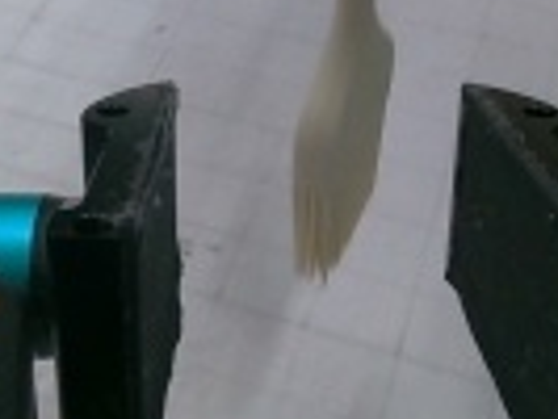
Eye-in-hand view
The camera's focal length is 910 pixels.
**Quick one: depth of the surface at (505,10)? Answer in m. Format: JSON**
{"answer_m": 0.303}

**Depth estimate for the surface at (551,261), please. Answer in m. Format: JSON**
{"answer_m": 0.084}

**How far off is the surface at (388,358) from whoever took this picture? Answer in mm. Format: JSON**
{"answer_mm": 232}

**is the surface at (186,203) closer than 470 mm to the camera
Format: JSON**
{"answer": true}

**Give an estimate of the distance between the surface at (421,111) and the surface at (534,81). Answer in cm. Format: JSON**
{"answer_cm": 3.8}

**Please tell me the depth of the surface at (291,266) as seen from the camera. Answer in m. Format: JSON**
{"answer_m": 0.246}

